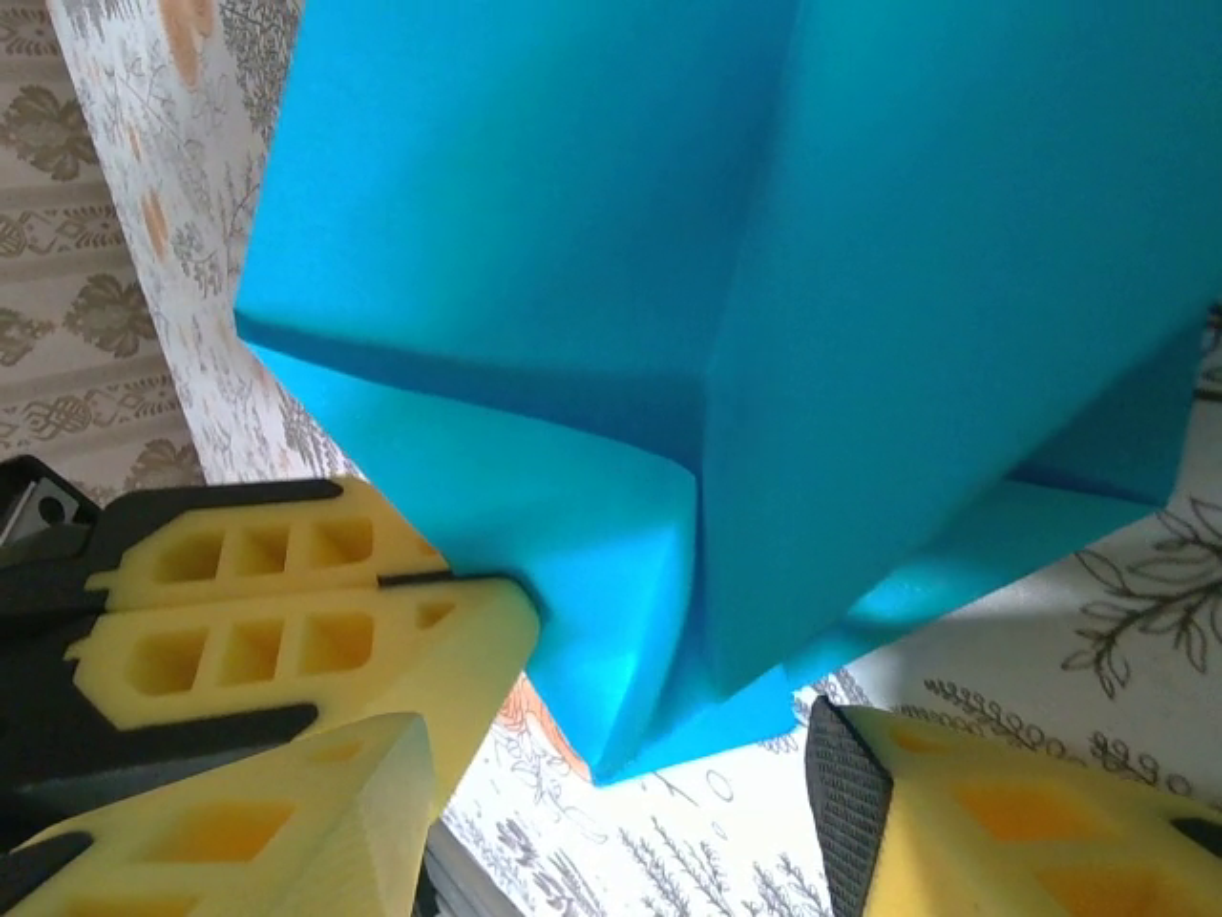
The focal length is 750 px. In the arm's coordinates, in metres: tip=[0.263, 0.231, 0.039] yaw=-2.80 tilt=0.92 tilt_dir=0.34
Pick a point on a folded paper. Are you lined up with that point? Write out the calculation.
Folded paper: pixel (726, 287)
Going straight down, the gripper lands at: (716, 687)
Error right in the picture ≈ -0.003 m
Error up in the picture ≈ 0.054 m
Picture right, in the arm's axes = (cos(yaw), sin(yaw)) = (cos(-2.80), sin(-2.80)) = (-0.942, -0.335)
Picture up, in the arm's axes = (-sin(yaw), cos(yaw)) = (0.335, -0.942)
Move = error right · picture right + error up · picture up = -0.003 · (-0.942, -0.335) + 0.054 · (0.335, -0.942) = (0.021, -0.050) m
New position = tip + move = (0.263, 0.231) + (0.021, -0.050) = (0.284, 0.181) m
Length of the move = √(0.021² + (-0.050)²) = 0.054 m
Lined up (within 0.02 m)? 0.054 ≥ 0.02, so no
